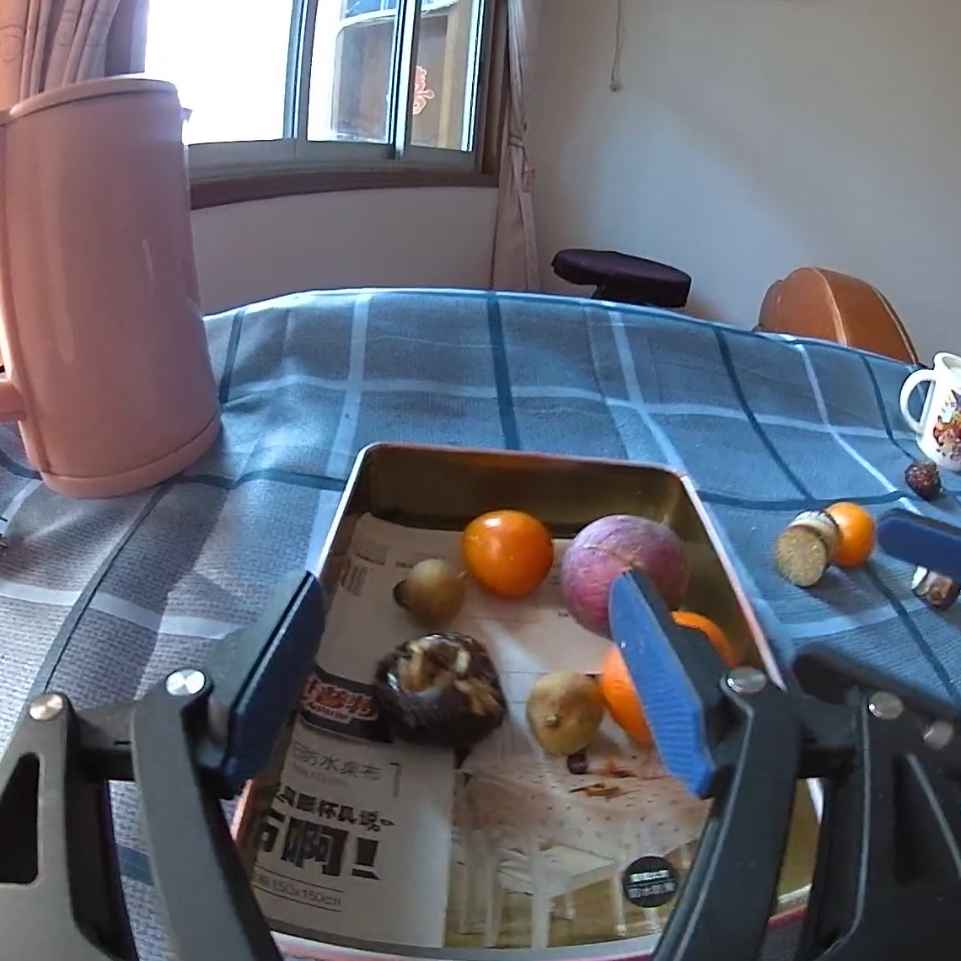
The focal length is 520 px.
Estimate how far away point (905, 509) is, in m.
0.285
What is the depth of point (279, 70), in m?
1.065
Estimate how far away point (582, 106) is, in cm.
210.3
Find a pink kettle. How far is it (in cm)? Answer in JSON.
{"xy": [111, 391], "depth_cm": 23.3}
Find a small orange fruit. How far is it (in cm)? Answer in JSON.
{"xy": [505, 547], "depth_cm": 20.3}
